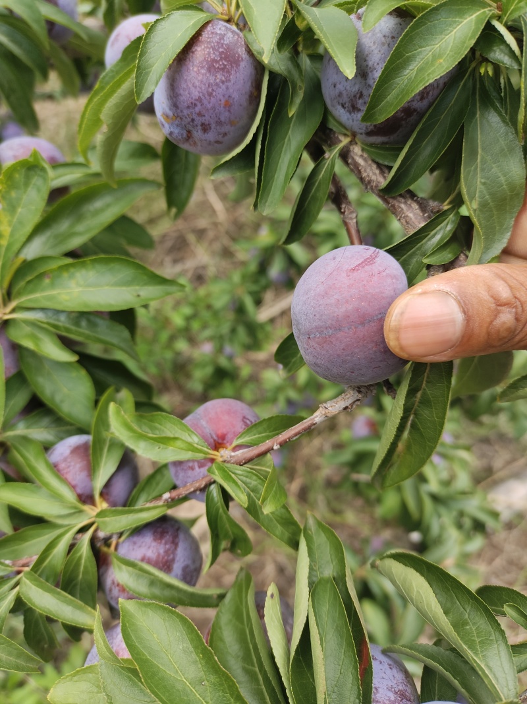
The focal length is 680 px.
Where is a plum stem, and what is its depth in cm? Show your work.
Location: (276, 441)
Edge pixels: (143, 505), (375, 386)
Span in pixels = √((375 − 143)² + (505 − 386)²) = 261 px
True span ≈ 8.4 cm
Distance = focal length × true span / span in pixels = 680 × 8.4 / 261 = 21.9 cm
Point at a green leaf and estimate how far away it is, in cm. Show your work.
Location: (95, 286)
Edge pixels: (18, 290), (178, 283)
Span in pixels = √((178 − 18)² + (290 − 283)²) = 160 px
True span ≈ 6.0 cm
Distance = focal length × true span / span in pixels = 680 × 6.0 / 160 = 25.5 cm
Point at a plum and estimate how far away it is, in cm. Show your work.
Location: (347, 314)
Edge pixels: (343, 384), (354, 245)
Span in pixels = √((354 − 343)² + (384 − 245)²) = 139 px
True span ≈ 4.2 cm
Distance = focal length × true span / span in pixels = 680 × 4.2 / 139 = 20.5 cm
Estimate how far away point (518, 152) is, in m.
0.209
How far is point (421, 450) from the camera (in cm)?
21.9
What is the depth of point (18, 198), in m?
0.257
